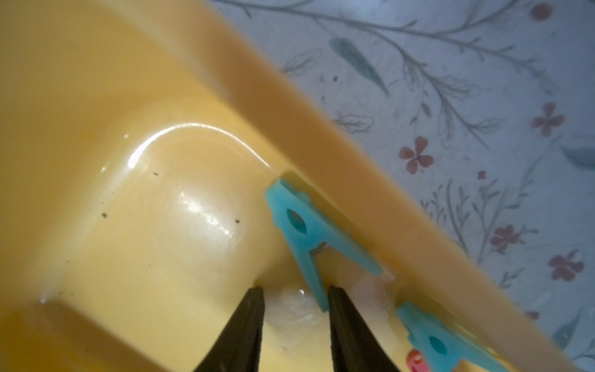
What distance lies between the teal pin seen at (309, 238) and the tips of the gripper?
around 3.5 centimetres
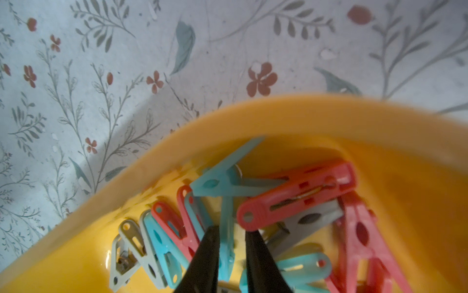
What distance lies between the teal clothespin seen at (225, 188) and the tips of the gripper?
around 2.8 centimetres
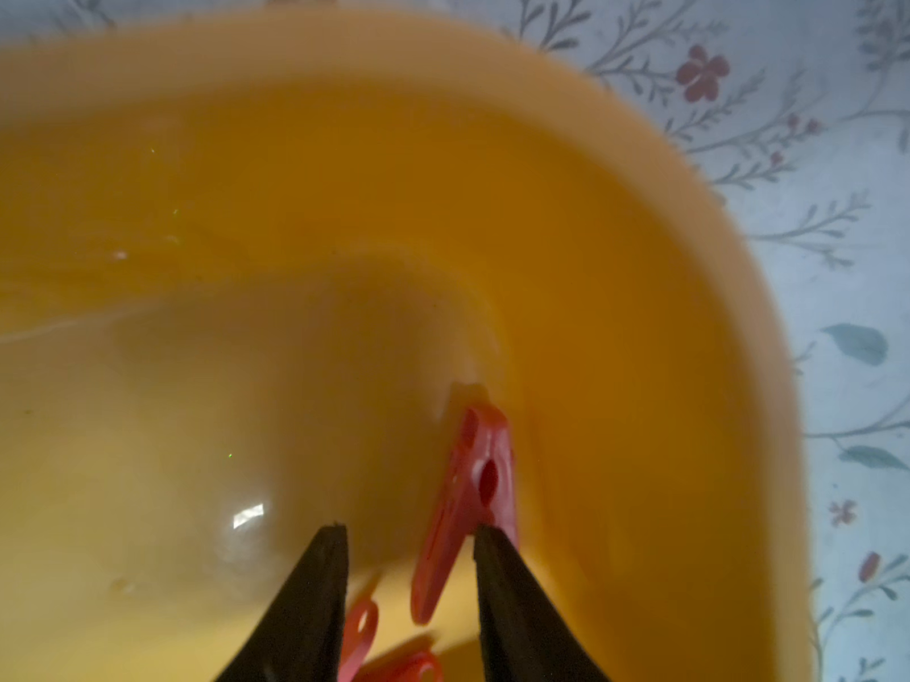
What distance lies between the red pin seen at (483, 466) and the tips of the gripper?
around 2.7 centimetres
